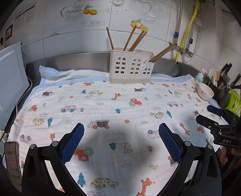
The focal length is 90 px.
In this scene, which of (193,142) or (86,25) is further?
(86,25)

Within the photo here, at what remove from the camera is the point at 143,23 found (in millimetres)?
345

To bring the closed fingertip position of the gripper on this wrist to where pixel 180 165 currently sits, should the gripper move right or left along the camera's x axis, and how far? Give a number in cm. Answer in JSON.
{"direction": "right", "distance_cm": 4.1}

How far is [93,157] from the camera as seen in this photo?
15.8cm

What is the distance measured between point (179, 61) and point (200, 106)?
36.8 cm

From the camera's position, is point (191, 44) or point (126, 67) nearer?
point (126, 67)

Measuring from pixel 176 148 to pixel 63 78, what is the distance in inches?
18.22

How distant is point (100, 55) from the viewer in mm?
383

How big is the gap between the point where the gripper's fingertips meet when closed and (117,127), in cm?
10.7

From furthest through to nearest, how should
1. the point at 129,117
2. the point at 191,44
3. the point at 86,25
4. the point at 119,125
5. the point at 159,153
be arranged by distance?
the point at 191,44 → the point at 86,25 → the point at 129,117 → the point at 119,125 → the point at 159,153

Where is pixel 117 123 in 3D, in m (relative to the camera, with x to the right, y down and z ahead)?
(-0.011, 0.068, 0.237)

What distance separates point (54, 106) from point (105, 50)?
1.084ft

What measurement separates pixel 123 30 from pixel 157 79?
317 millimetres

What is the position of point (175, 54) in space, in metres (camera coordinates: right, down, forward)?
(0.367, -0.291, 0.497)

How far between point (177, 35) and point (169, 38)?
0.172 ft

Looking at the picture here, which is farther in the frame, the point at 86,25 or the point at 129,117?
the point at 86,25

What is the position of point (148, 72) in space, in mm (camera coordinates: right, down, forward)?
(123, -111, 401)

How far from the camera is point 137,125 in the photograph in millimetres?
238

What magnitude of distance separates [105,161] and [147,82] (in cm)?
38.4

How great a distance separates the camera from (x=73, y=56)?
1.152 feet

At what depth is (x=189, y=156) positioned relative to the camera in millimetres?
46

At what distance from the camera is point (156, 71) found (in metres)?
0.523

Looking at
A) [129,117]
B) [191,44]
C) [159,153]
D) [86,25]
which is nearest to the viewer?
[159,153]

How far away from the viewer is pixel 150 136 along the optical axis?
0.708 feet

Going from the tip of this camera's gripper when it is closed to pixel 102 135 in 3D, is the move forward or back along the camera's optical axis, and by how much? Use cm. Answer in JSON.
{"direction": "forward", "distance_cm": 7.2}

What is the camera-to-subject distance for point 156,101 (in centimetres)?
32.7

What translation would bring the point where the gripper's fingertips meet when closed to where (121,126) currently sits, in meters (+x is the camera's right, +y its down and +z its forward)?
(0.000, 0.040, 0.101)
